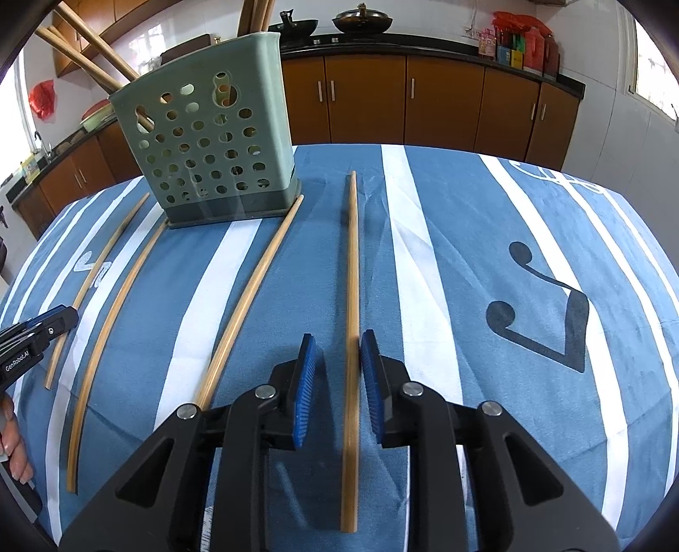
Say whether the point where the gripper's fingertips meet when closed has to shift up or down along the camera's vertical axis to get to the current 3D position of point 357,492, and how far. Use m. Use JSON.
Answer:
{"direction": "down", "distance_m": 0.057}

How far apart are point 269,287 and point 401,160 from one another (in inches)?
8.09

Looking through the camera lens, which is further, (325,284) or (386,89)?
(386,89)

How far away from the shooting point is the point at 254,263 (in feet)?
0.575

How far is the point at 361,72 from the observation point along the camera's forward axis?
946mm

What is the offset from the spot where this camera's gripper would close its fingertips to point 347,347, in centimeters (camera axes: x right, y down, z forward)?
(0.3, 0.0, 0.1)

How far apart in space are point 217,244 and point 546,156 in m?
1.861

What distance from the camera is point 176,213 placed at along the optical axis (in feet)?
0.666

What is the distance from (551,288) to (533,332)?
0.156 ft

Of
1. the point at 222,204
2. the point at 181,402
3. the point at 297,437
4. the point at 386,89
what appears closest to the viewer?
the point at 297,437

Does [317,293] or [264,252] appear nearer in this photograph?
[317,293]

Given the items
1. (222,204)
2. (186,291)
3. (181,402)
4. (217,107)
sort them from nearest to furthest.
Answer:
(181,402), (217,107), (186,291), (222,204)

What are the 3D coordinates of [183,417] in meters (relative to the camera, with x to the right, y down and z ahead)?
(-0.046, 0.042, 0.060)

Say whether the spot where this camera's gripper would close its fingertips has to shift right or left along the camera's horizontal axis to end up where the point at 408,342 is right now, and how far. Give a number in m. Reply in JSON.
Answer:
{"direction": "right", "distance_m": 0.035}

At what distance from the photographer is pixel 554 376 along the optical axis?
105 mm

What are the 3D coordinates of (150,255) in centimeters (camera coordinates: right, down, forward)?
(-17.1, -1.8, 19.2)

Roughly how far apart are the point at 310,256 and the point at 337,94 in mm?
1210

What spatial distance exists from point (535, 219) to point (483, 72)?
1284 millimetres

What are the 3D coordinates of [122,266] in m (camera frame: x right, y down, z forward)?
(-0.205, -0.009, 0.186)

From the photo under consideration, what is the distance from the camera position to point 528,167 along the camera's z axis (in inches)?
10.92

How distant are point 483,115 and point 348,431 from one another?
1527 mm

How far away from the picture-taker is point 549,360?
112mm

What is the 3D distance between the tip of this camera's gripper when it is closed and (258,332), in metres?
0.048

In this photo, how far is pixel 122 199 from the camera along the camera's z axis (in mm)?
282

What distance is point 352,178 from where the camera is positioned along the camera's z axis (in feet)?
0.787

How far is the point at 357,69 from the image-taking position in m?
0.935
